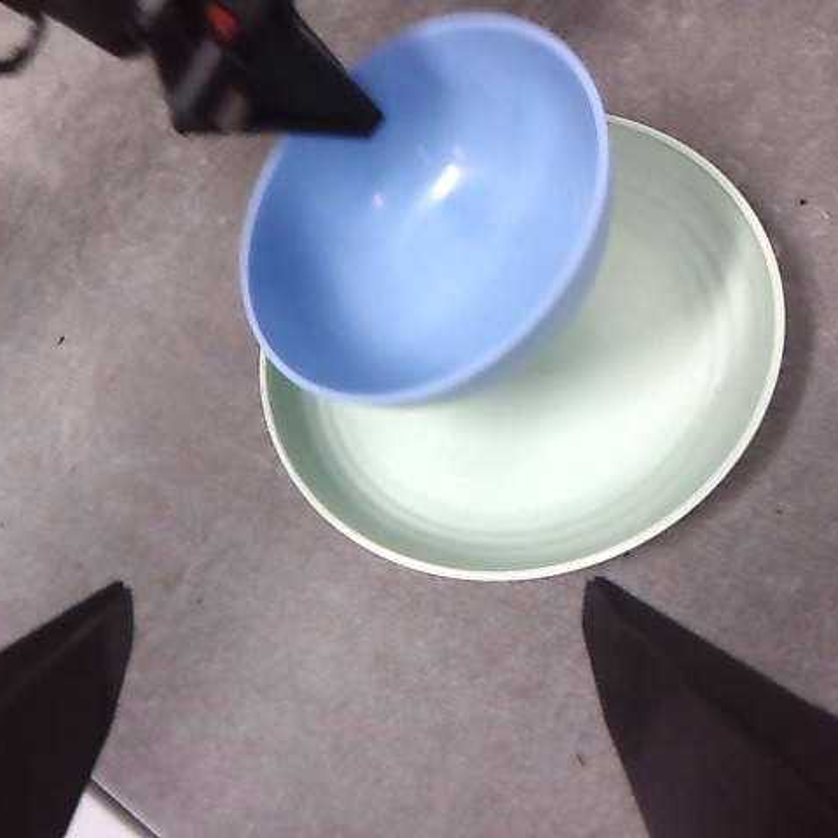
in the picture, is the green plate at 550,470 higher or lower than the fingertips higher
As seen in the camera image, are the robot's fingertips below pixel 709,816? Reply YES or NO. NO
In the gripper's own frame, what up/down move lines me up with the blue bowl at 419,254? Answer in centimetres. up by 2.0cm
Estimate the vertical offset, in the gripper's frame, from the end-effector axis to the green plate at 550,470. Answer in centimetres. down by 5.5cm
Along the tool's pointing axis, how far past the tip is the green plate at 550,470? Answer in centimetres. around 16.7cm
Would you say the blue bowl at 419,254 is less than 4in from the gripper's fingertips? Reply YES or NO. NO
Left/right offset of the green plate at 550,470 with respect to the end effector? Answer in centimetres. right by 7.3cm
